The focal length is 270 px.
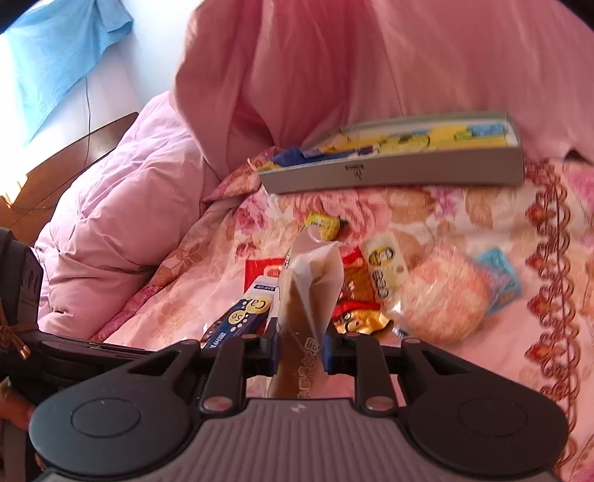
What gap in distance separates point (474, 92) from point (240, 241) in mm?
476

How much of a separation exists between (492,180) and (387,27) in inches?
13.51

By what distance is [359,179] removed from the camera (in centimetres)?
29.6

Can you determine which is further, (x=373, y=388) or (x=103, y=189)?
(x=103, y=189)

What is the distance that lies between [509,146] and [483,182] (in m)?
0.05

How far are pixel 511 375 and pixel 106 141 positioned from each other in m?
1.53

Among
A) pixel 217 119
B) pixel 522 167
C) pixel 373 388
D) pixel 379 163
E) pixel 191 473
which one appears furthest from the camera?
pixel 217 119

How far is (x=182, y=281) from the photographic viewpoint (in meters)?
0.41

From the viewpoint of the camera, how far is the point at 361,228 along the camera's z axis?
0.32m

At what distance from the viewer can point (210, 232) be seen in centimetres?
48.7

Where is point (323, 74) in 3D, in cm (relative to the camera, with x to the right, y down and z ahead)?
(5.3, -40.1, 50.8)

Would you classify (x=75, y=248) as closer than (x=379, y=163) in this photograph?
No

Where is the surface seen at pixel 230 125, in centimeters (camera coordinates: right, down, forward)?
(-13.2, -25.1, 47.0)

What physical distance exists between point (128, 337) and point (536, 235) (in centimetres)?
50.7

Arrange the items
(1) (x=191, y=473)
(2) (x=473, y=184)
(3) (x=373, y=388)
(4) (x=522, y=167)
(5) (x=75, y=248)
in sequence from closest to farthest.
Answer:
1. (1) (x=191, y=473)
2. (3) (x=373, y=388)
3. (4) (x=522, y=167)
4. (2) (x=473, y=184)
5. (5) (x=75, y=248)

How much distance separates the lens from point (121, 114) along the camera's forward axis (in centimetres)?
108.2

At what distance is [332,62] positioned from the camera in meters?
0.50

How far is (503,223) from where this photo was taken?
211 mm

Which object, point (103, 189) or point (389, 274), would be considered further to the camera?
point (103, 189)

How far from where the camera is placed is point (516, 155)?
0.17 meters

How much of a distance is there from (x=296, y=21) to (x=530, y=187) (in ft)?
1.61

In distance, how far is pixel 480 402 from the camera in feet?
0.16

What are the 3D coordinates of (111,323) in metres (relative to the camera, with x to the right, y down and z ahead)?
(-0.320, 0.114, 0.378)
